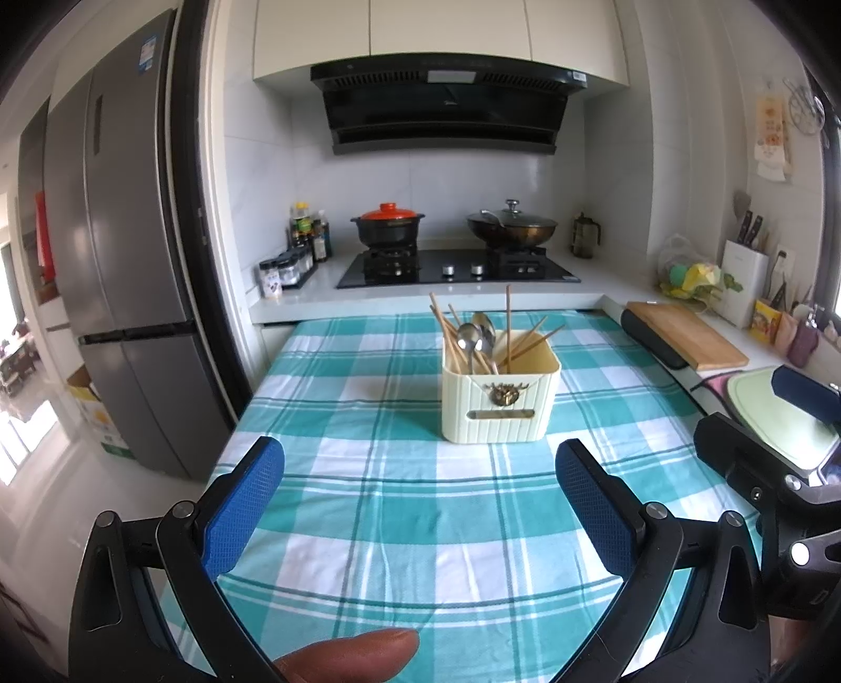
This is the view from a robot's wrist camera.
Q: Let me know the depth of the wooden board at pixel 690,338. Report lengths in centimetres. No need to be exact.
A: 55 cm
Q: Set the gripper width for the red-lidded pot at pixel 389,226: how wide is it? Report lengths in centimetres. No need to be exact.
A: 20 cm
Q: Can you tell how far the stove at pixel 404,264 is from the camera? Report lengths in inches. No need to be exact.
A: 42 in
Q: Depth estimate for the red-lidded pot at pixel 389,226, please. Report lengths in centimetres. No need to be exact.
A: 98 cm
